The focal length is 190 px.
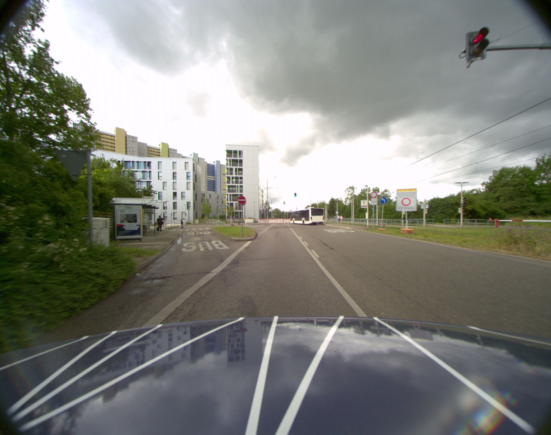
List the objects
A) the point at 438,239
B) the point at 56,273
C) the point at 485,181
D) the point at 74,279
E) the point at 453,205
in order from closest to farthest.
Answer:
1. the point at 56,273
2. the point at 74,279
3. the point at 438,239
4. the point at 453,205
5. the point at 485,181

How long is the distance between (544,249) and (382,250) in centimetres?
458

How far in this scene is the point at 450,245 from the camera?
8952 mm

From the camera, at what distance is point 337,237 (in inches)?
541

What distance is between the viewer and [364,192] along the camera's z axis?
55.6 m

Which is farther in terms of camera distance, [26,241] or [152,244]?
[152,244]

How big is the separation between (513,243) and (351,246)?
18.1 ft

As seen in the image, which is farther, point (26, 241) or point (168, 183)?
point (168, 183)

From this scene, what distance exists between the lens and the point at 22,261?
2821mm

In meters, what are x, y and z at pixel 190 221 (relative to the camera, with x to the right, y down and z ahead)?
(-21.84, 0.54, 49.05)

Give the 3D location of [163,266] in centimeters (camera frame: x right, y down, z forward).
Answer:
(-416, 171, 715)

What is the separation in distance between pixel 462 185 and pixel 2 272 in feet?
106

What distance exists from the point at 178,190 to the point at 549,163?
85275 millimetres

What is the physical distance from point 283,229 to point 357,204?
4911 centimetres

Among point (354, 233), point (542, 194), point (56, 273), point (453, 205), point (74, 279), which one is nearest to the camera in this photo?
point (56, 273)

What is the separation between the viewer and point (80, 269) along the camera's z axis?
3798mm

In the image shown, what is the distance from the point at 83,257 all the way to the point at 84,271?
485mm

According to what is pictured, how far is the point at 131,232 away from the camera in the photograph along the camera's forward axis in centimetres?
1155

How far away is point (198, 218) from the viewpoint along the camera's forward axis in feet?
162

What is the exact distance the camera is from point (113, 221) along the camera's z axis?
11084 millimetres

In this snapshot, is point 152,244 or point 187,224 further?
point 187,224

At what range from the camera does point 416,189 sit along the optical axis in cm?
1363

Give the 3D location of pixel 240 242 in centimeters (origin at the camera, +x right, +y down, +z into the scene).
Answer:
(-236, 151, 1266)
